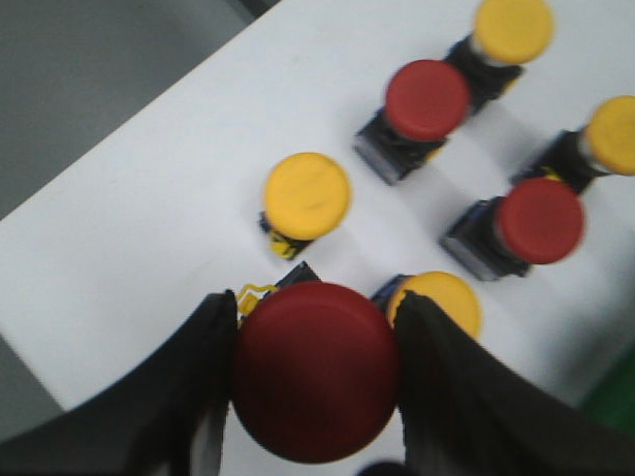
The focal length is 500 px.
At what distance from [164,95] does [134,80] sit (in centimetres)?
85.7

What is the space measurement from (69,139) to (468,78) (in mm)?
971

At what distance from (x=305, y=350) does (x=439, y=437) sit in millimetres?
32

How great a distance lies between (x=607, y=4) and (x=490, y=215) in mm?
191

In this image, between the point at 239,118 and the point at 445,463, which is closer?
the point at 445,463

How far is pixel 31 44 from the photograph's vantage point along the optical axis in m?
1.053

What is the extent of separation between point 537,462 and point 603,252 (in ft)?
0.906

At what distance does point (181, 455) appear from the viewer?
79mm

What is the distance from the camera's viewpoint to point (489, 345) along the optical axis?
285mm

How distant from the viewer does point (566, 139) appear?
0.874ft

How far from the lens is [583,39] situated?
1.047 ft

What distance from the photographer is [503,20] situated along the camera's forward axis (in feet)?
0.758

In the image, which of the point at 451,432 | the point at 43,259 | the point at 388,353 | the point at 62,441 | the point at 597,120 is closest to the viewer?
the point at 62,441

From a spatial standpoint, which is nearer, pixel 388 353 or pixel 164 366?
pixel 164 366

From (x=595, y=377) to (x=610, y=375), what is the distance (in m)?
0.067

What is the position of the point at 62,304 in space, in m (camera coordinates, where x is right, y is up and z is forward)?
(-0.134, -0.035, 0.270)

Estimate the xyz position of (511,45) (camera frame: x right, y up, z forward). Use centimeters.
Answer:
(8.9, 8.8, 22.9)

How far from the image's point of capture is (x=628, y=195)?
0.305 meters

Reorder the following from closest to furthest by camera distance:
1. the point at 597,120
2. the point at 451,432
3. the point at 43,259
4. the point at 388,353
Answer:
the point at 451,432 → the point at 388,353 → the point at 597,120 → the point at 43,259

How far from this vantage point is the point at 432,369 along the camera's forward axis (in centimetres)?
9.8

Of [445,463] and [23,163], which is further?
[23,163]

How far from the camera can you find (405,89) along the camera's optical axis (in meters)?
0.223

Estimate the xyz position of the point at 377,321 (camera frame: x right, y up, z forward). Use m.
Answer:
(0.013, -0.019, 0.115)
